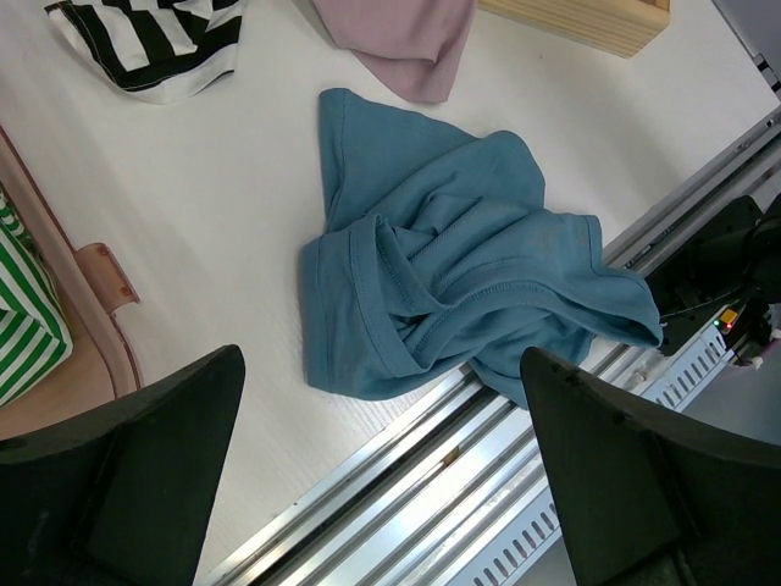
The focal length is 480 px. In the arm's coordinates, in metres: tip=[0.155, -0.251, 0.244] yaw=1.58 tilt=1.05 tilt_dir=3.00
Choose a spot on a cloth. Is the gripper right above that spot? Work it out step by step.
Cloth: at (441, 267)
Going straight down, the gripper lands at: (317, 369)
Error right in the picture ≈ 0.092 m
Error up in the picture ≈ 0.079 m
Picture right, in the arm's axes = (cos(yaw), sin(yaw)) = (cos(1.58), sin(1.58)) = (-0.009, 1.000)
Picture up, in the arm's axes = (-sin(yaw), cos(yaw)) = (-1.000, -0.009)
Move = error right · picture right + error up · picture up = 0.092 · (-0.009, 1.000) + 0.079 · (-1.000, -0.009) = (-0.080, 0.091) m
Goal = tip + move = (0.155, -0.251) + (-0.080, 0.091) = (0.075, -0.160) m
Length of the move = √((-0.080)² + 0.091²) = 0.121 m
Lined up (within 0.02 m)? 0.121 ≥ 0.02, so no
